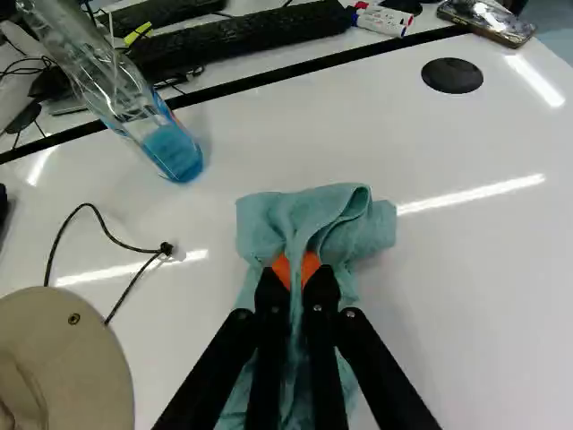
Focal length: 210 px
The distance separating point (456, 162) and the round black disc @ (452, 75) is roughly 6.8 in.
From the camera, the round black disc @ (452, 75) is more distant than point (437, 416) by 6.2 in.
From the look of it, the keyboard @ (243, 40) is 15.7 in from the camera.
Seen from the camera, the phone @ (488, 20) lies at a depth of 14.1 in.
From the lens, point (261, 98) is about 14.5 in away.
Point (286, 36) appears at a camera distance of 15.8 in.
